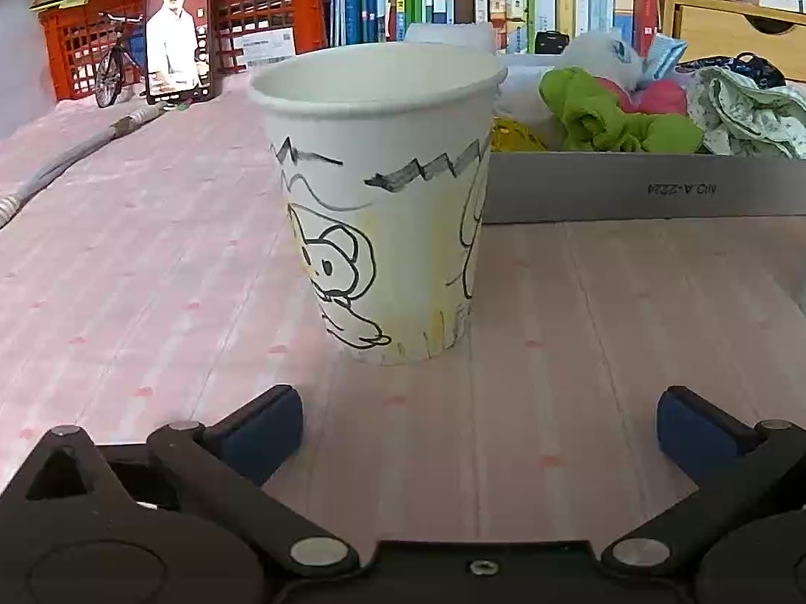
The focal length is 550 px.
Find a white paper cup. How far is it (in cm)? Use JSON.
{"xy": [378, 137], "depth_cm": 12.7}
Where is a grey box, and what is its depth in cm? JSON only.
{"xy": [529, 187], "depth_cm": 24.0}
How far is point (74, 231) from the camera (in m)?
0.248
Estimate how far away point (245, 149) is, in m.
0.337
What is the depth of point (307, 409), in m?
0.157
